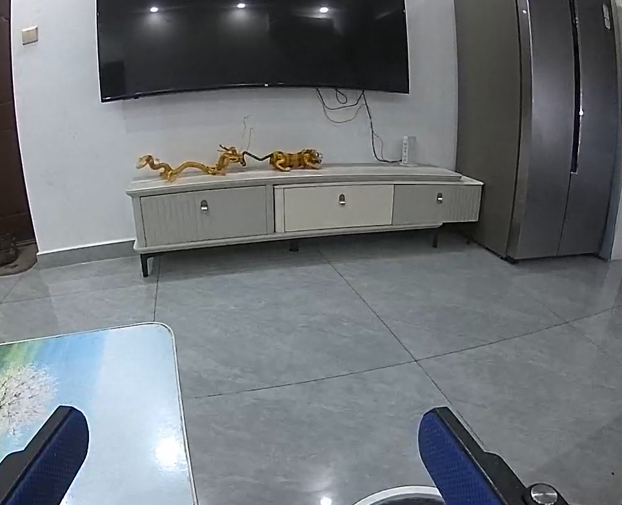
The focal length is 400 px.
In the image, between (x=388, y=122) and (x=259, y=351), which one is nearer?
(x=259, y=351)

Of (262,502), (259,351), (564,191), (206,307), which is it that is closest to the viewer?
(262,502)

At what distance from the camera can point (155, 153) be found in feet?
5.89

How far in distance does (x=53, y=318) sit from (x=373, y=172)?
1610 millimetres

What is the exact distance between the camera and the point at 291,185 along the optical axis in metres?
1.78

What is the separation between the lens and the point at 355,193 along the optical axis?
6.199ft

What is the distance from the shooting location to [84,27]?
4.813 ft

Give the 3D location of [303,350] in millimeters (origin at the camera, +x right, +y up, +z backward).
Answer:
(-20, -303, -1209)

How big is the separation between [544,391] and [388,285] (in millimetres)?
819

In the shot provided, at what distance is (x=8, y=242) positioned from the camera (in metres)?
1.92

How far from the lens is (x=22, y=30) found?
135.8cm

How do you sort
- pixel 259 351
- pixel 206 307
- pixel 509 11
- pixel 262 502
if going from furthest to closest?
1. pixel 509 11
2. pixel 206 307
3. pixel 259 351
4. pixel 262 502

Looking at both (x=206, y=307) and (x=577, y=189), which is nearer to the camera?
(x=206, y=307)

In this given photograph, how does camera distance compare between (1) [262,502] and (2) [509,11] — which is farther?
(2) [509,11]

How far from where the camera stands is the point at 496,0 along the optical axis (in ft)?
5.38

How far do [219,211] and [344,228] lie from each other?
0.61 m

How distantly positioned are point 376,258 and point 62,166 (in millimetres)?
1636

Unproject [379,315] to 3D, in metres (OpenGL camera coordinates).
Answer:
(0.253, -0.225, -1.439)

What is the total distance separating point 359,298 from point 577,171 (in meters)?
1.54

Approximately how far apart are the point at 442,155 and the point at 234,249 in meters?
1.36

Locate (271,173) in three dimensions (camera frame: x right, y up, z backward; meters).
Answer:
(-0.175, 0.368, -1.825)

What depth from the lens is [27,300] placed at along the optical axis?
4.763 ft

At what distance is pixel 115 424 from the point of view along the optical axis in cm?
29.6
